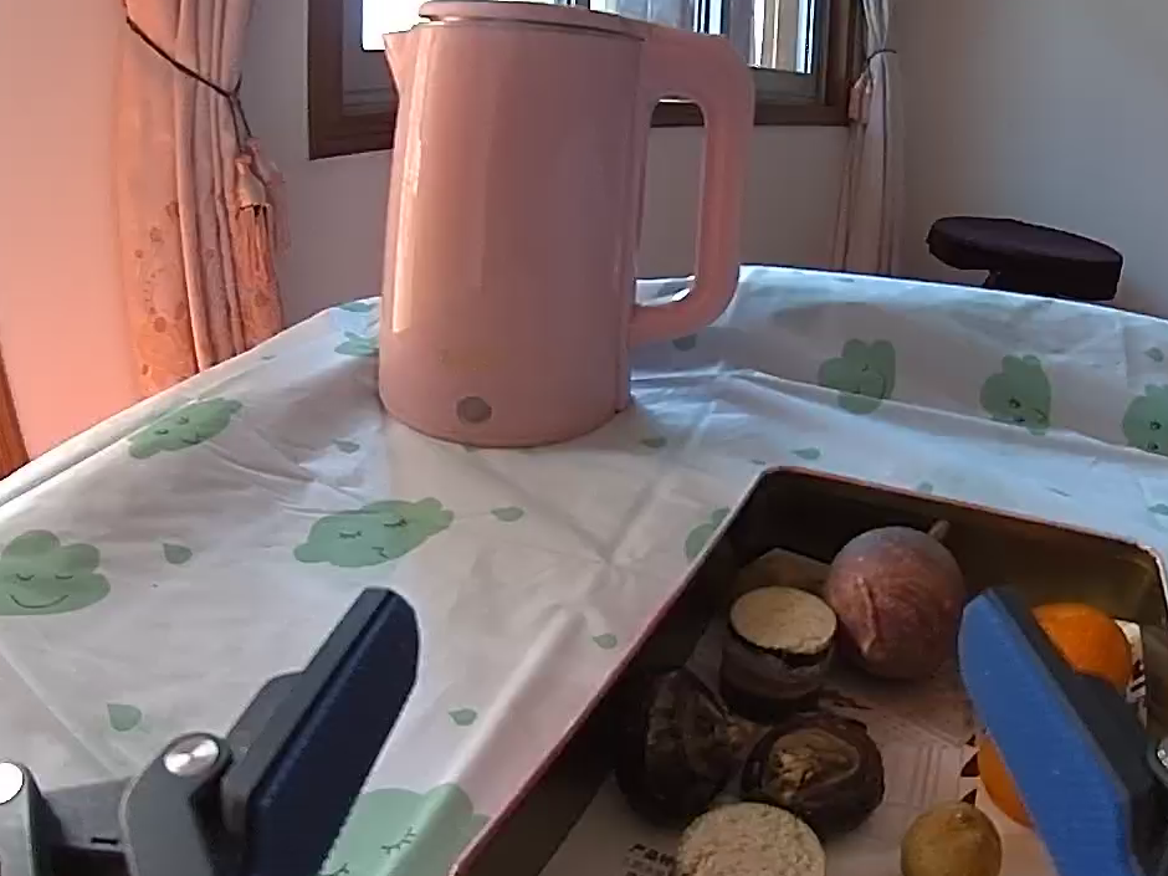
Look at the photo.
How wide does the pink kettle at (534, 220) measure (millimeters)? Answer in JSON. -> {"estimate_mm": 184}
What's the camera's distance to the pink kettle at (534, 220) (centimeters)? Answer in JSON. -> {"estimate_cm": 34.7}
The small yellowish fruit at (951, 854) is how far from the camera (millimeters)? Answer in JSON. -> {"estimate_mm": 146}
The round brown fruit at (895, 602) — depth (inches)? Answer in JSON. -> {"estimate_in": 8.4}
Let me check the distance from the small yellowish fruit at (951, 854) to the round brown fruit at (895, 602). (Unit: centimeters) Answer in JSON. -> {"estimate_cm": 8.1}
